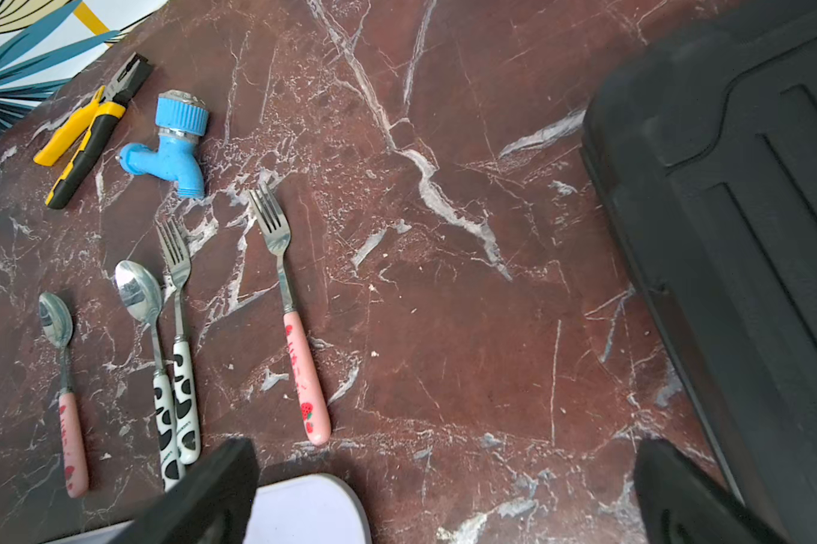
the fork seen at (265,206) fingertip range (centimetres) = 27.4
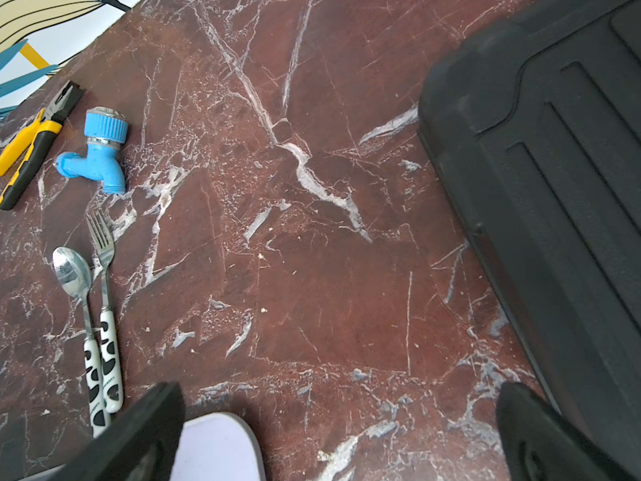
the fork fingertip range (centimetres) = 35.9
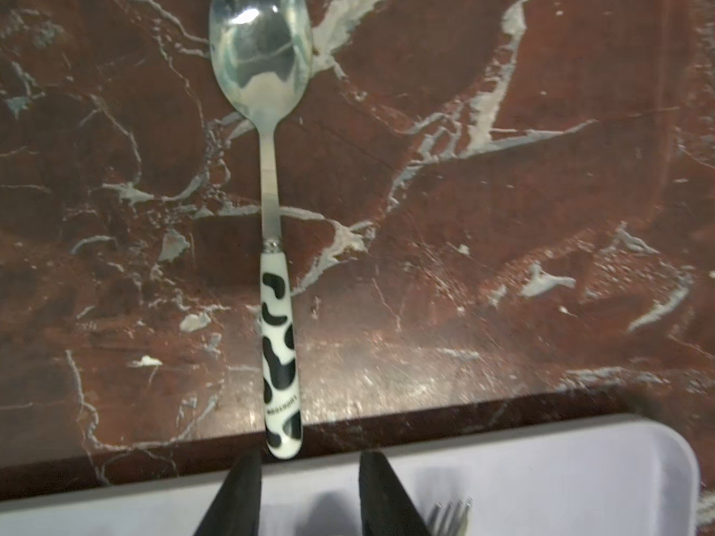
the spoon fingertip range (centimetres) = 12.7
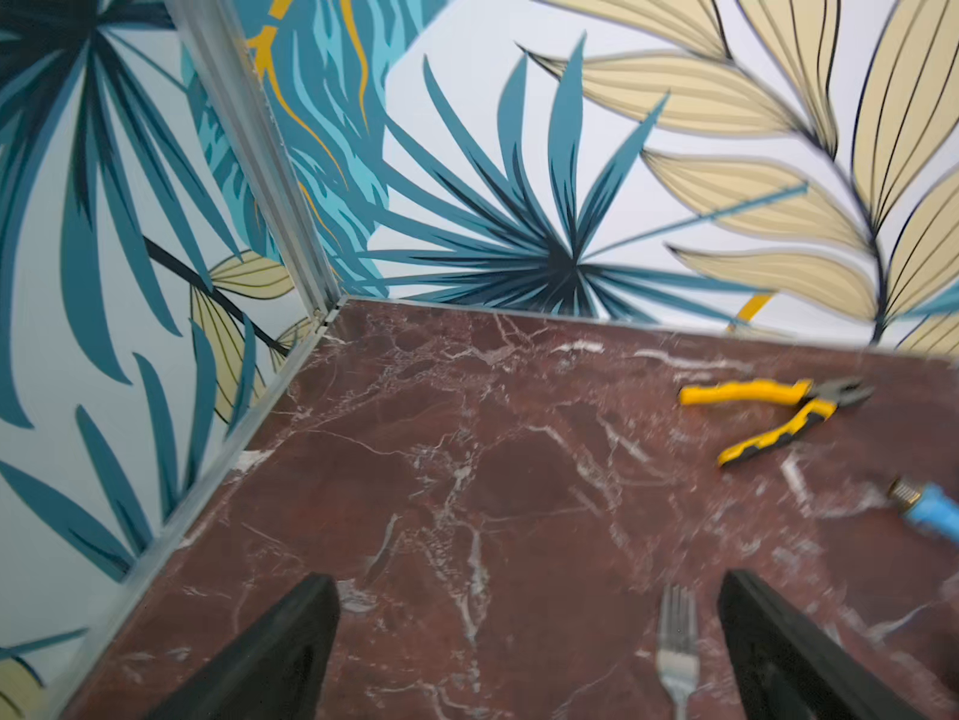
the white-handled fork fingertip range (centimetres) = 21.7
